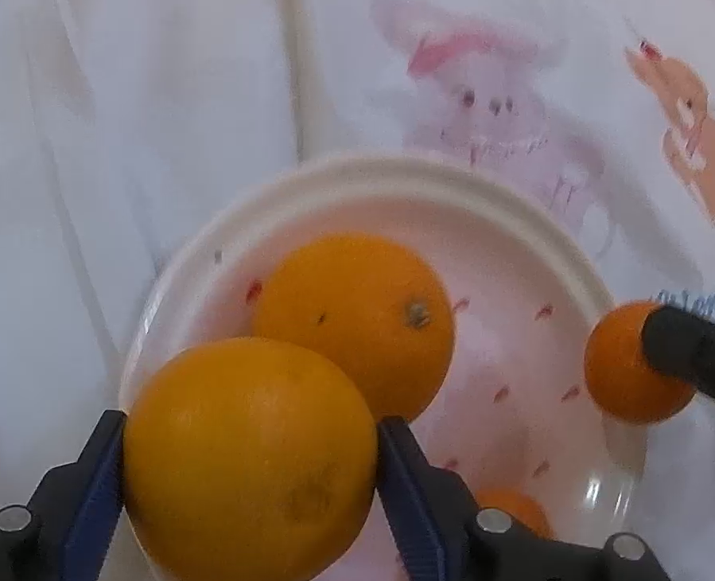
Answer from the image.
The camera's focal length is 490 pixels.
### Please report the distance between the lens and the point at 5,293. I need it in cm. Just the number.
13.2

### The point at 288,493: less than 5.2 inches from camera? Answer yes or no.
Yes.

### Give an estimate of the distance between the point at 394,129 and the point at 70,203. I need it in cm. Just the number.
13.3

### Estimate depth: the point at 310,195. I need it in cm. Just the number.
16.8

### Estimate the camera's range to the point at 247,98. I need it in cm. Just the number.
18.3

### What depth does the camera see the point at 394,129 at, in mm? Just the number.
202

